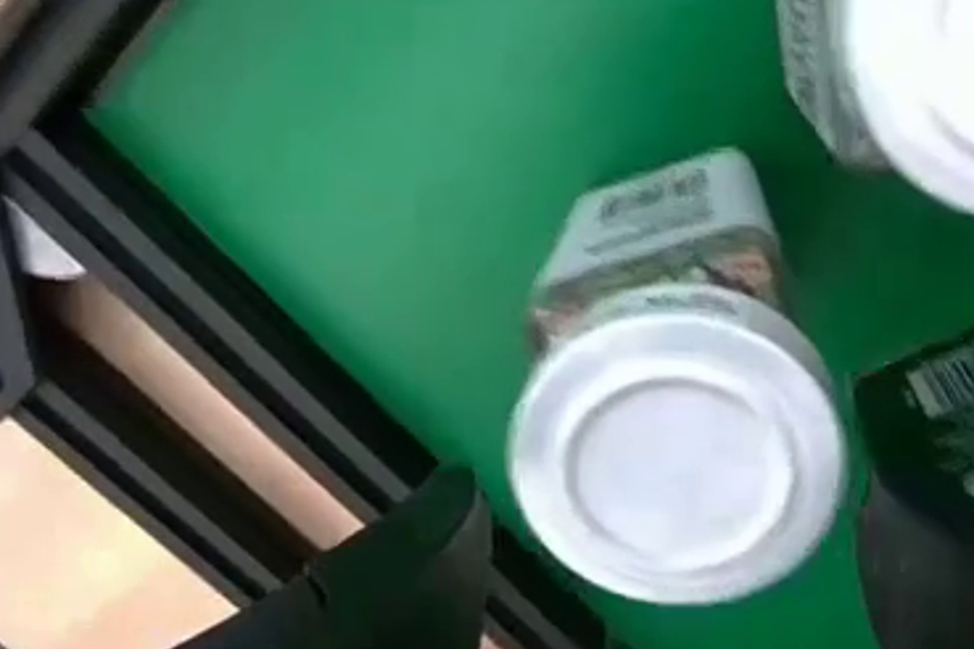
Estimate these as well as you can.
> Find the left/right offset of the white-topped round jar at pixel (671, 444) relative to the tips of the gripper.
Right by 0.2 centimetres.
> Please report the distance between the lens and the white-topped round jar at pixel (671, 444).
12.8 centimetres.
